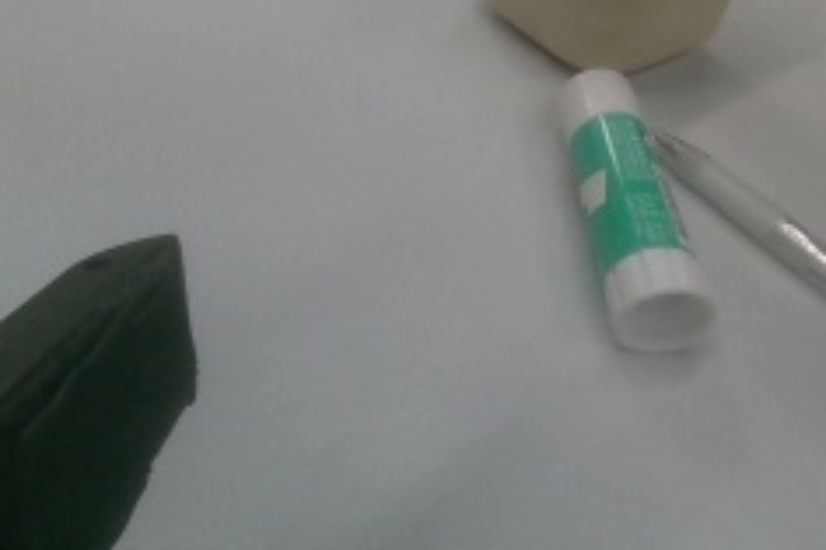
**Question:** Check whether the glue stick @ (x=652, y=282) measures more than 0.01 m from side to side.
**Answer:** yes

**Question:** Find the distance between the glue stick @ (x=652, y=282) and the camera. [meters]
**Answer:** The depth is 0.183 m.

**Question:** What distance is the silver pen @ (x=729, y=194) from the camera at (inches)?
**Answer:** The depth is 9.3 in.

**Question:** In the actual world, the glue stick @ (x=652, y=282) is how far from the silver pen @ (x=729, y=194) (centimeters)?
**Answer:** Looks like 7.0 cm.

